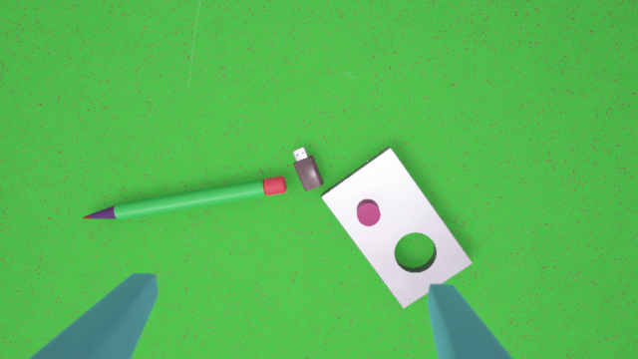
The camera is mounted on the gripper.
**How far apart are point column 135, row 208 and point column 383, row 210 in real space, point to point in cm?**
15.5

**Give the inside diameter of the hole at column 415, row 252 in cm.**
2.6

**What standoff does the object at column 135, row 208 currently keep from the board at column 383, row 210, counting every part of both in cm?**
2.2

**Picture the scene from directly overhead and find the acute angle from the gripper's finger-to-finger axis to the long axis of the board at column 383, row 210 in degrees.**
52

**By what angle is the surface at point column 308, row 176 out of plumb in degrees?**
90

